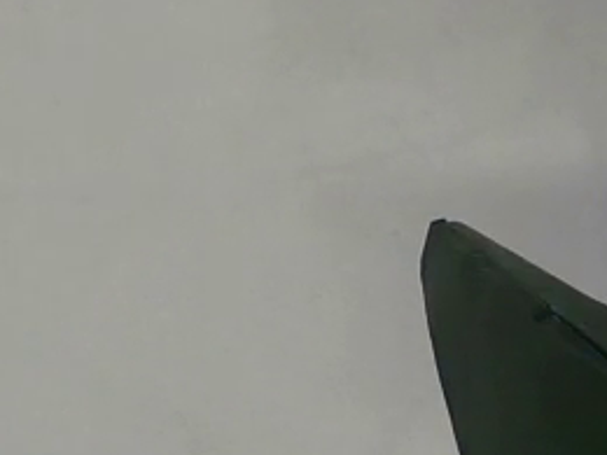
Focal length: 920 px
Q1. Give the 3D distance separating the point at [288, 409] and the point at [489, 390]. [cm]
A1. About 19 cm

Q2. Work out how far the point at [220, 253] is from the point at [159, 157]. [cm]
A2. About 4 cm

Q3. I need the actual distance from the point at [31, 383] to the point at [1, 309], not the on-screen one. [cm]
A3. About 3 cm

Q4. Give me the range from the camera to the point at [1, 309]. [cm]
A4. About 32 cm

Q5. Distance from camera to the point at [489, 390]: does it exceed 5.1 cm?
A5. Yes

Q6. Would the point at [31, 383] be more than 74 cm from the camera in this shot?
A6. No

